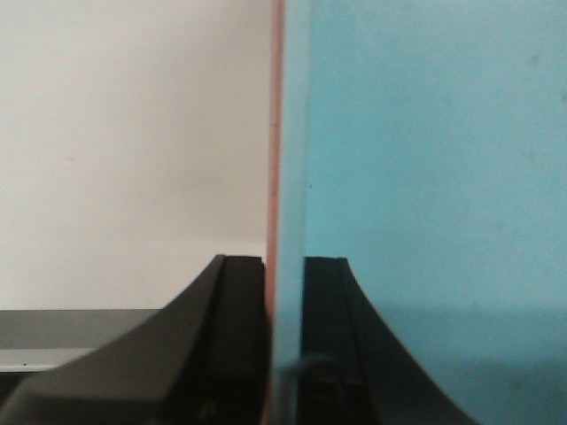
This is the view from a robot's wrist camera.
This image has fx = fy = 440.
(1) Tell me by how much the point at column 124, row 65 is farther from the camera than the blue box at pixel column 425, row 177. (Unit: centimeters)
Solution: Roughly 4.7 centimetres.
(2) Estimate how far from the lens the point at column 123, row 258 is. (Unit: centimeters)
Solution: Roughly 25.1 centimetres.
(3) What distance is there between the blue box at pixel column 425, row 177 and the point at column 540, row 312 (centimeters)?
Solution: Roughly 7.3 centimetres.
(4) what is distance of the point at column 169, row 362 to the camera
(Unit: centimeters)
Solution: Roughly 6.7 centimetres.
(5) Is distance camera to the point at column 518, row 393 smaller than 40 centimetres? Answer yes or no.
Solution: Yes.
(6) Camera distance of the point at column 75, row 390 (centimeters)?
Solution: Roughly 5.8 centimetres.
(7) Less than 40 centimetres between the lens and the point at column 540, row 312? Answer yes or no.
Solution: Yes.
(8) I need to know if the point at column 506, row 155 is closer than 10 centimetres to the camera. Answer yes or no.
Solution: No.
